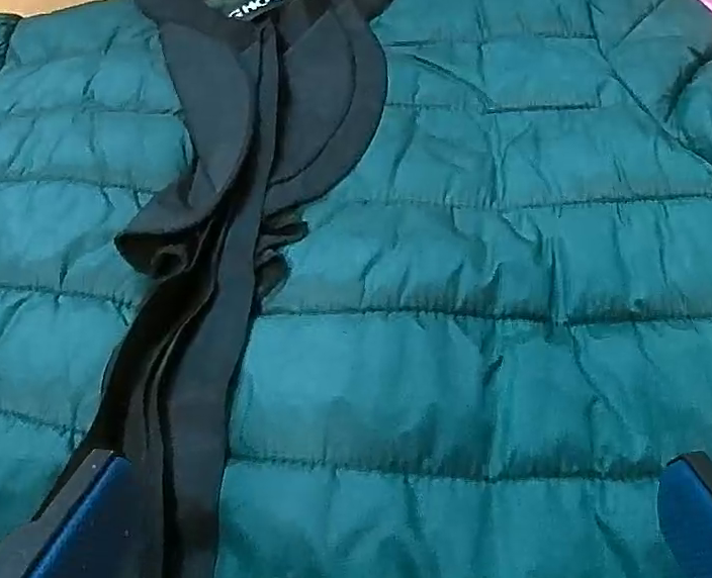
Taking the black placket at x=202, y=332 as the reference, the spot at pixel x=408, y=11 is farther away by 104 mm.
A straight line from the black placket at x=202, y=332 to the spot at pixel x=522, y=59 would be 180 mm long.
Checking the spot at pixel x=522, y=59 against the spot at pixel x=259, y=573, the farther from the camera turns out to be the spot at pixel x=522, y=59.
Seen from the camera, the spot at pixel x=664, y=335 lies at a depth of 168 mm.
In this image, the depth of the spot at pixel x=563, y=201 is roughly 207 mm.
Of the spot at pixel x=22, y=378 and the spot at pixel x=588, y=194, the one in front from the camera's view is the spot at pixel x=22, y=378.
